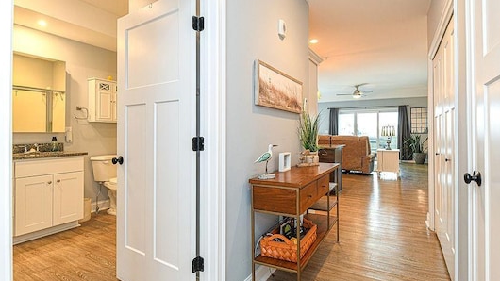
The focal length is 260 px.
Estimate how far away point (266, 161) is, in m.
1.802
